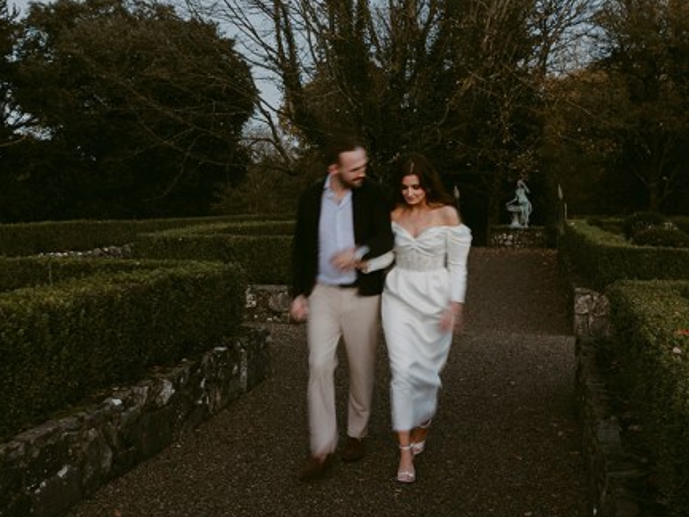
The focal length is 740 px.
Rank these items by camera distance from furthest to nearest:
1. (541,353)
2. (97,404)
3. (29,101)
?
(29,101) > (541,353) > (97,404)

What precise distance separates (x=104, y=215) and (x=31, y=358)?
2508 cm

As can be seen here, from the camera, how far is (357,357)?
4.53m

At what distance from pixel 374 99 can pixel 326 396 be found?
11.0 meters

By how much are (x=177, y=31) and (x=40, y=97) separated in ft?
33.1

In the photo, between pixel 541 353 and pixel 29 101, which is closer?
pixel 541 353

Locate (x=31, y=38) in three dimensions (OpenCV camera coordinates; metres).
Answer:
(-12.27, -8.59, 29.09)

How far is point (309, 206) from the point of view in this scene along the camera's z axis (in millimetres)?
4497

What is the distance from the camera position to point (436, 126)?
15136mm

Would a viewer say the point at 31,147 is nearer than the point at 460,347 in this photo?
No

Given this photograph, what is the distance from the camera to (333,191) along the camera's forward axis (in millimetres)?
4443

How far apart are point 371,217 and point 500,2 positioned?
476 inches

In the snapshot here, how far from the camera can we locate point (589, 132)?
2624cm

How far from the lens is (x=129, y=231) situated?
22.4m

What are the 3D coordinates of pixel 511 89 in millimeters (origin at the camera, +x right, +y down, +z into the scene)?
(3904, -3941, 17376)

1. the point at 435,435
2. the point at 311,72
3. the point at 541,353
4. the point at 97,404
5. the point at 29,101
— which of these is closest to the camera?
the point at 97,404

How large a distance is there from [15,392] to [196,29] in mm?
14991

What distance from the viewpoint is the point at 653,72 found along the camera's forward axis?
26627mm

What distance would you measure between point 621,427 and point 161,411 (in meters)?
2.85

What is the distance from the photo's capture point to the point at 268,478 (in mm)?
4405

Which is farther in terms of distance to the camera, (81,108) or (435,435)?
(81,108)

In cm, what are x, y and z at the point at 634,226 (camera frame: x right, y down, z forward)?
(700, -77, 1796)

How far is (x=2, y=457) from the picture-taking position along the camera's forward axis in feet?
11.5
